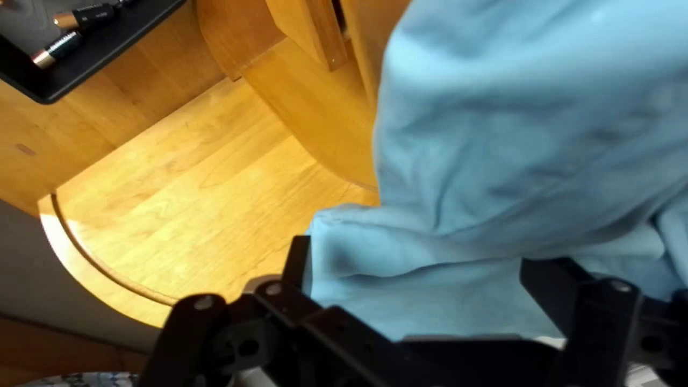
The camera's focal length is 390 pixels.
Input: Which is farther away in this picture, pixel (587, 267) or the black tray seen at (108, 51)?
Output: The black tray seen at (108, 51) sits farther back.
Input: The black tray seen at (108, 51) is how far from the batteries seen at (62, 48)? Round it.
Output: It's about 0.04 m.
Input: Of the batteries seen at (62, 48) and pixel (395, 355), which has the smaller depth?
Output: Pixel (395, 355) is nearer.
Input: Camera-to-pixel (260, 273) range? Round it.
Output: Approximately 0.34 m.
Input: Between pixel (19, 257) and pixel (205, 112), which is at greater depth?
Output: Pixel (19, 257) is deeper.
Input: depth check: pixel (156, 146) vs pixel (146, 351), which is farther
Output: Pixel (146, 351) is the more distant one.
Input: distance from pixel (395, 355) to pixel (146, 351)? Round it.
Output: Somewhere around 2.19 m.
